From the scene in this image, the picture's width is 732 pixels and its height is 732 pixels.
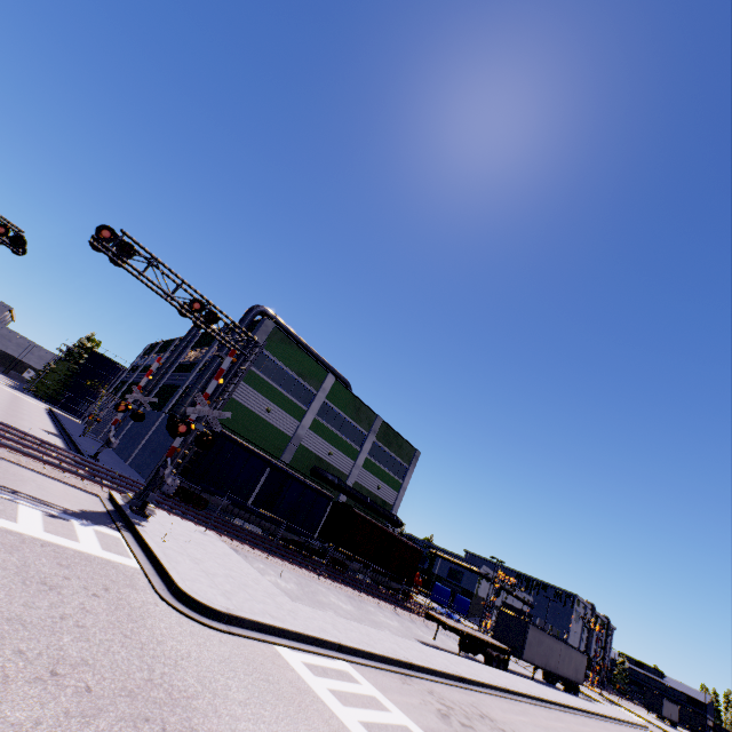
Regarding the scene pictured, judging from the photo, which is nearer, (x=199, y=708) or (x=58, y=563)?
(x=199, y=708)

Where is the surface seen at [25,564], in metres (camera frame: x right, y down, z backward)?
(-6.32, 3.69, -6.80)

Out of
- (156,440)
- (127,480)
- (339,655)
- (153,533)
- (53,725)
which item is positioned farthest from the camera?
(156,440)

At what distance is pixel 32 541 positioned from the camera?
789cm

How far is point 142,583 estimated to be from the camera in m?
8.66

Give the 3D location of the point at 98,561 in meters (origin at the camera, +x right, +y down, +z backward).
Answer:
(-6.33, 4.62, -8.68)

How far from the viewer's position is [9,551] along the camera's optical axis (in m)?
6.95

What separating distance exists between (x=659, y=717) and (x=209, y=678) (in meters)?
108

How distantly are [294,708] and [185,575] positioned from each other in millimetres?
4838

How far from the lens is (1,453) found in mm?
13414

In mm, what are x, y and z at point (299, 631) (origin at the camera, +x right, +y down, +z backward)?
(-1842, 7322, -10078)

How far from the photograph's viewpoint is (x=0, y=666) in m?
4.25

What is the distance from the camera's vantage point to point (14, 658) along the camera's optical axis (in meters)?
4.47

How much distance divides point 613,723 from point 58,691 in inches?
1652

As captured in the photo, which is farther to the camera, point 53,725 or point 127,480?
point 127,480

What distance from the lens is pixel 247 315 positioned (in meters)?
30.6

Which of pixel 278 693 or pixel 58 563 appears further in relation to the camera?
pixel 58 563

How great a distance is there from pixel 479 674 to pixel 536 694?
19.9ft

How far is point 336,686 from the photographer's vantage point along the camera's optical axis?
8.55 m

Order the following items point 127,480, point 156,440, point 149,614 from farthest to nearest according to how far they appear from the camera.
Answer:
1. point 156,440
2. point 127,480
3. point 149,614

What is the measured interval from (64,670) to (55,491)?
34.6 ft

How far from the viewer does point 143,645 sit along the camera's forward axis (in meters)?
6.16

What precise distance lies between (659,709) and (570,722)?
236ft
